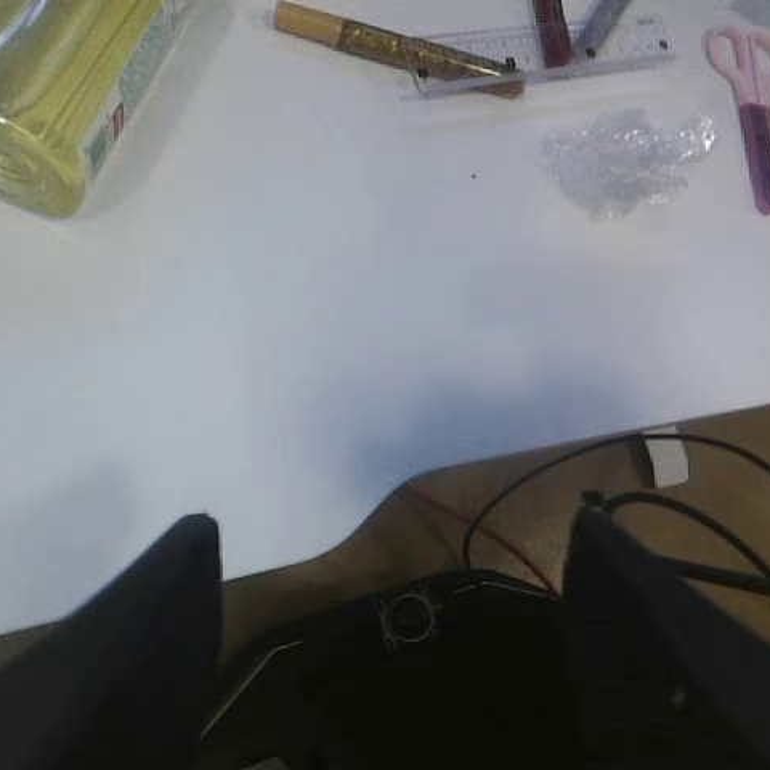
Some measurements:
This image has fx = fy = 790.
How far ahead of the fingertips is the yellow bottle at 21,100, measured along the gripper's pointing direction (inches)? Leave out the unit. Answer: 7.3
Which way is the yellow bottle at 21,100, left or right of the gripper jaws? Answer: left
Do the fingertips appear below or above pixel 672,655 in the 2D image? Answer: above
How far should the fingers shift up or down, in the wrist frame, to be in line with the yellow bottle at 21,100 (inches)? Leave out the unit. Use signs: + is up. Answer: +2.3
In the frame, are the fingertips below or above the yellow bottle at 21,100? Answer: below
